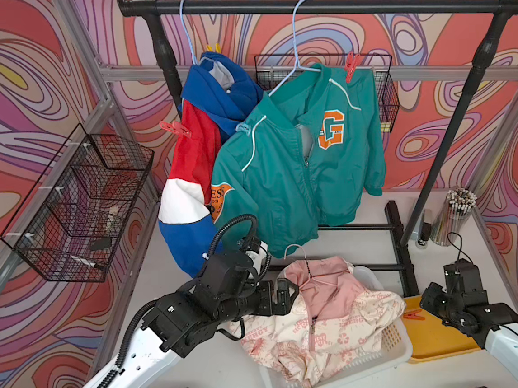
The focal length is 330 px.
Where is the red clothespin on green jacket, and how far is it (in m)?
(352, 58), 0.911 m
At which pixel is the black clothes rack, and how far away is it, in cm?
(405, 236), 99.9 cm
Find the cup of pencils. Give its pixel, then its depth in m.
(459, 203), 0.946 m
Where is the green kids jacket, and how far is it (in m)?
(306, 157), 0.736 m
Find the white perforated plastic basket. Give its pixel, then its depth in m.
(393, 348), 0.827 m
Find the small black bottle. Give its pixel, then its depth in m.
(426, 231), 1.051 m
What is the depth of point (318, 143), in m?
0.75
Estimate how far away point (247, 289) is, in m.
0.60
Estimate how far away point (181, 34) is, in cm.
85.5
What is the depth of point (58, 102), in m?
0.78
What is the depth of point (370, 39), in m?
0.88
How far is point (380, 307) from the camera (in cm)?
80.8
